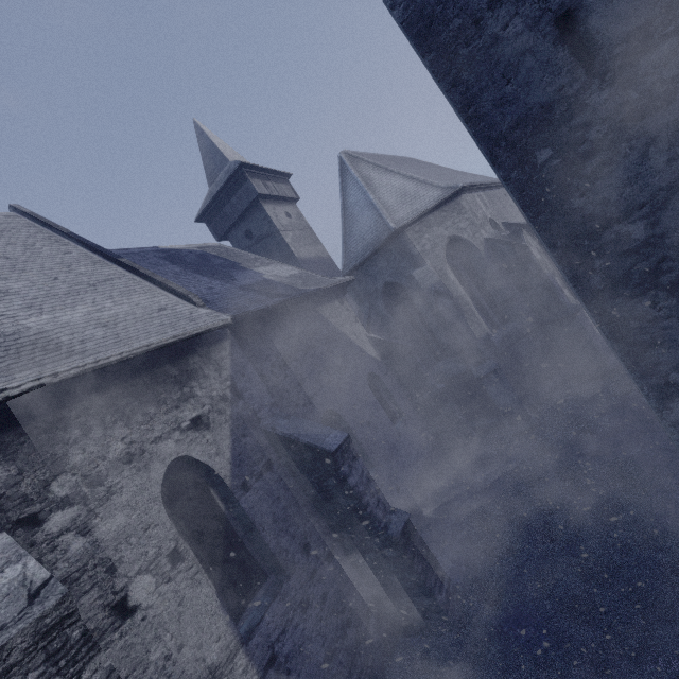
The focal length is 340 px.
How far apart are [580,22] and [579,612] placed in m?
7.76

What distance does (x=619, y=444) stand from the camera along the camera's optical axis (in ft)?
26.0

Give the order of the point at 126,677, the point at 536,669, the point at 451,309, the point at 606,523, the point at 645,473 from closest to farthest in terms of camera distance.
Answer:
the point at 126,677
the point at 536,669
the point at 606,523
the point at 645,473
the point at 451,309

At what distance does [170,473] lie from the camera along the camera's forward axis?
18.0 feet

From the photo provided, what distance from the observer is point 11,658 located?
2666 millimetres

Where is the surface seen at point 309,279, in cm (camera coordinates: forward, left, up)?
(1185, 106, 209)

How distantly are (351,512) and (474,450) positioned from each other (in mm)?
6738

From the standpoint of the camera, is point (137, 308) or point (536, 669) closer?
point (536, 669)

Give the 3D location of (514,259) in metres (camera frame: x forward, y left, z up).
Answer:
(11.25, -5.78, 2.65)

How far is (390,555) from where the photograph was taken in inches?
243

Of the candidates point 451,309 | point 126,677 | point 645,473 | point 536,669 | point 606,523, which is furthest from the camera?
point 451,309

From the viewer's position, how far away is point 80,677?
2.90 metres

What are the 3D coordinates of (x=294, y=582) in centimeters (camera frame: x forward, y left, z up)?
(572, 76, -410)

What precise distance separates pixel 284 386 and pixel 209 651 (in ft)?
15.8

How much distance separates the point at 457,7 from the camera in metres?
4.52

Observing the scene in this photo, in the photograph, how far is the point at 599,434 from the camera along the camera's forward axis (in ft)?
28.1

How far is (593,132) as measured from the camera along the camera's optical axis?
4223mm

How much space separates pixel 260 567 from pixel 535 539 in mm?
5449

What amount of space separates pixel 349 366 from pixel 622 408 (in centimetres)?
740

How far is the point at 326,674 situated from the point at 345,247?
39.3 ft

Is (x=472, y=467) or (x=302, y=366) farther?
(x=472, y=467)

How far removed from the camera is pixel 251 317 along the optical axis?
8531 mm

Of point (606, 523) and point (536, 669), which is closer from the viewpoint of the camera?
point (536, 669)
